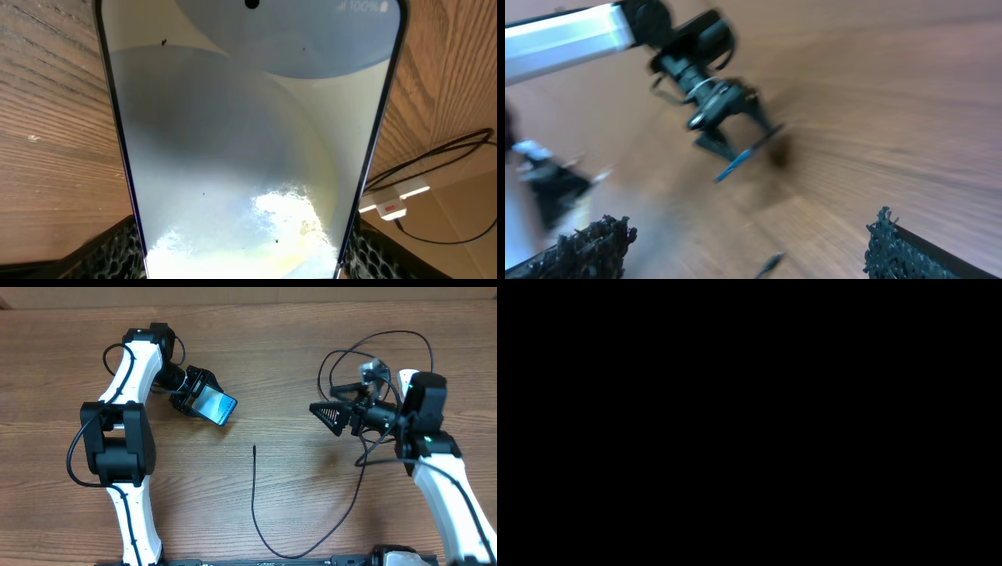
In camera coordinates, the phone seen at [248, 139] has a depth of 7 centimetres.
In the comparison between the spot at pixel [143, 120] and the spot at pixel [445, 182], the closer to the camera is the spot at pixel [143, 120].
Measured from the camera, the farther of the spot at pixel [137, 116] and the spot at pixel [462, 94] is the spot at pixel [462, 94].
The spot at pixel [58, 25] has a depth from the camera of 8 centimetres.
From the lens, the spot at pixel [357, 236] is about 8 centimetres away.
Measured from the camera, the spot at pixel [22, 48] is 8 centimetres away.
